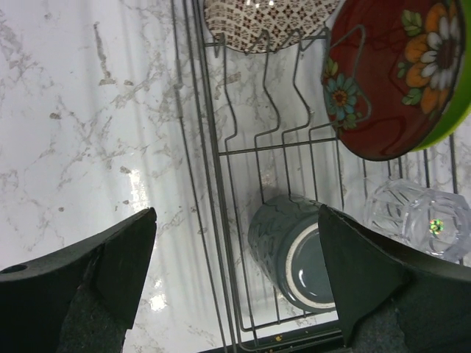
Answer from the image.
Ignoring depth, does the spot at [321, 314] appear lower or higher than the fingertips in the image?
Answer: Lower
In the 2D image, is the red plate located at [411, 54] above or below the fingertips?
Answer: Above
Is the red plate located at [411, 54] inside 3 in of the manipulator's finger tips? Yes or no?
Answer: No
